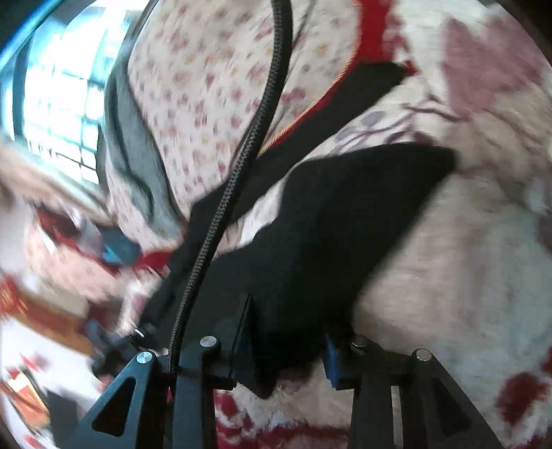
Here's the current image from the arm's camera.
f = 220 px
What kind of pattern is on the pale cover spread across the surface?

A floral pattern

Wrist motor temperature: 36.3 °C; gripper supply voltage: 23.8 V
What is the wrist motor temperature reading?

36.3 °C

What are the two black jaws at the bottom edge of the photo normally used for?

Gripping and picking up objects

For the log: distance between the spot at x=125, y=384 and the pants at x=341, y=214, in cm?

13.3 cm.

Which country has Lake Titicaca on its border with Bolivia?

Peru shares Lake Titicaca with Bolivia.

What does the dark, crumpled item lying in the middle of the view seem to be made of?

It seems to be made of soft fabric.

